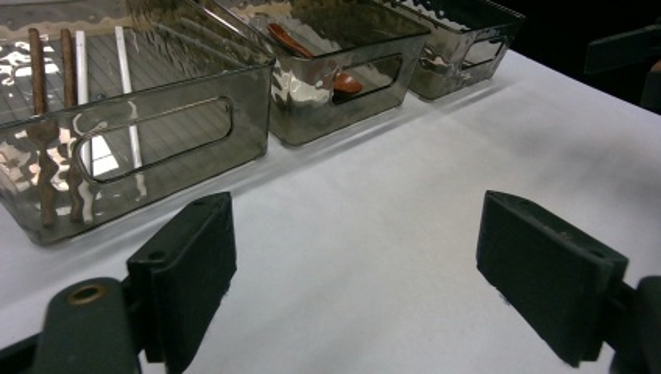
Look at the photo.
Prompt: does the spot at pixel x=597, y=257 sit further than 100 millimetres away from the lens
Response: no

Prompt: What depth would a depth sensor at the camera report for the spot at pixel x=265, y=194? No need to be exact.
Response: 234 millimetres

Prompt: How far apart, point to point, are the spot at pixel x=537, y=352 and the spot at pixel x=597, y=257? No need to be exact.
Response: 163 millimetres

